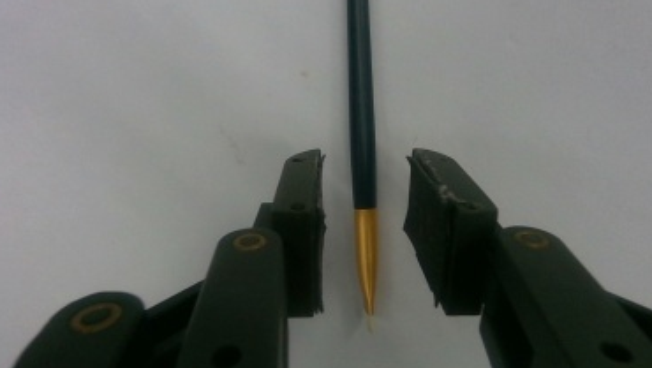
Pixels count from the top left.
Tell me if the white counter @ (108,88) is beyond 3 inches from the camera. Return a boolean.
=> true
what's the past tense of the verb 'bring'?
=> brought
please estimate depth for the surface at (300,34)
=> 4.8 inches
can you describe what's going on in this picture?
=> a thin paintbrush with a dark handle and a gold-coloured metal part lies on a plain, pale surface. the two dark jaws of a gripper are open on either side of it, and the brush tip points toward the bottom of the photo.
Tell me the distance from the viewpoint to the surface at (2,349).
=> 5.7 inches
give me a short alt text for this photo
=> a slim paintbrush on a pale surface between the open black jaws of a gripper.
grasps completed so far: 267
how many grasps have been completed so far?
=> 267 grasps
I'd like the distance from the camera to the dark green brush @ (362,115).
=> 4.7 inches
